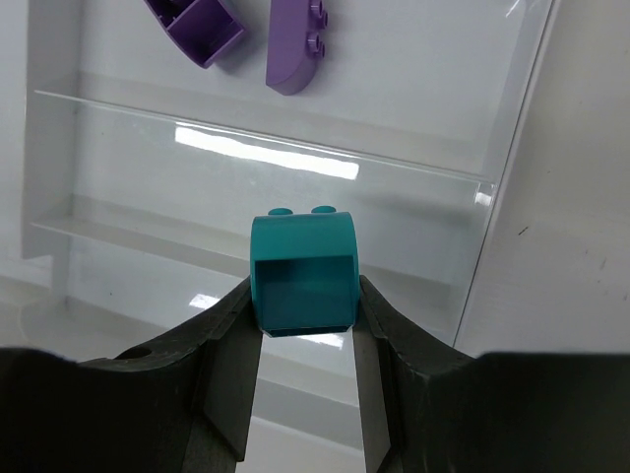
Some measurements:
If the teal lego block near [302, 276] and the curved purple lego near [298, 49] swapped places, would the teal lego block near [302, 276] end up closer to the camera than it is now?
No

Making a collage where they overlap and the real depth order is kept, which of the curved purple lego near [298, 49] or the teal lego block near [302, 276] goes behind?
The curved purple lego

